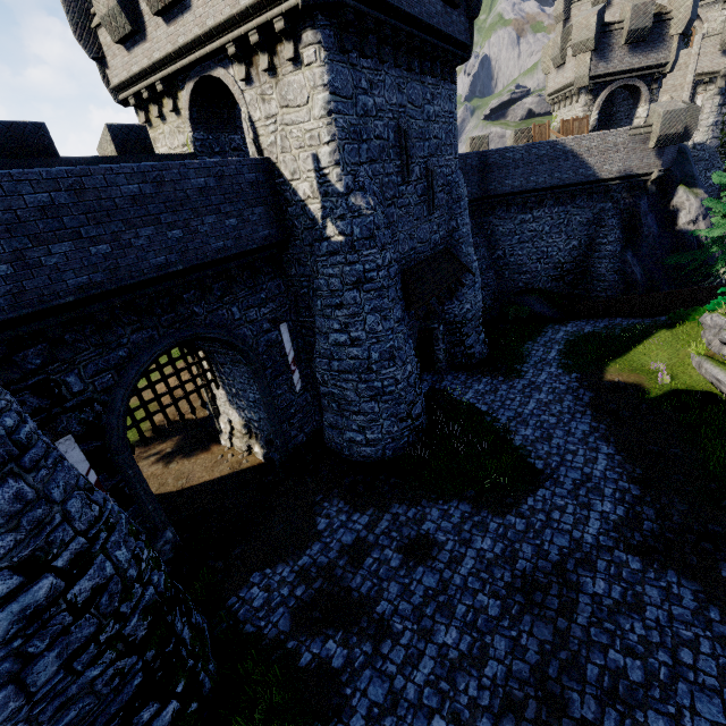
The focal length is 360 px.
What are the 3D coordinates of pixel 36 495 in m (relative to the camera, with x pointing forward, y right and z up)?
(5.72, -5.14, -2.08)

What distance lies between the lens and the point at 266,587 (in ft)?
34.0

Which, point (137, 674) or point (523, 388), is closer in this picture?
point (137, 674)

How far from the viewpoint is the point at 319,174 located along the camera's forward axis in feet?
36.7

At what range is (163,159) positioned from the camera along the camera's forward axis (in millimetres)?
12609

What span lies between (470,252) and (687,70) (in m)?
32.5

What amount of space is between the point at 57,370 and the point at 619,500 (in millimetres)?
15755

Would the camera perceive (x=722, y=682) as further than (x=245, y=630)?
No

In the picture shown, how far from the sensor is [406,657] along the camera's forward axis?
8.36m

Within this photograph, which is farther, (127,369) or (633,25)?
(633,25)

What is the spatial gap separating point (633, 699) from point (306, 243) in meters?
14.0

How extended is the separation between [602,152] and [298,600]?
27.7 m

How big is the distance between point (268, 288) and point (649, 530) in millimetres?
14027

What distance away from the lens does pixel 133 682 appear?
22.0ft

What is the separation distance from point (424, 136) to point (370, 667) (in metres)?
17.4

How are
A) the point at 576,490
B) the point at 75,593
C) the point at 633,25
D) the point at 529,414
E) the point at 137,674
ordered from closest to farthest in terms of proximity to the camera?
the point at 75,593 < the point at 137,674 < the point at 576,490 < the point at 529,414 < the point at 633,25

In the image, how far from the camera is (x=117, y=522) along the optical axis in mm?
6969

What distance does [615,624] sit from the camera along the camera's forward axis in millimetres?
8164

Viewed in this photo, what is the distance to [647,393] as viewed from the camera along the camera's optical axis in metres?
15.6

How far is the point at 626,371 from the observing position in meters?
17.4

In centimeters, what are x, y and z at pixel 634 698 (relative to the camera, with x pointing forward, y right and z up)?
(698, 522, -645)

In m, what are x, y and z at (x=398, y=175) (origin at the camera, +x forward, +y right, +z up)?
(13.35, 1.31, 6.91)

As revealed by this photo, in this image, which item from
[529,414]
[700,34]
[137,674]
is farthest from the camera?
[700,34]
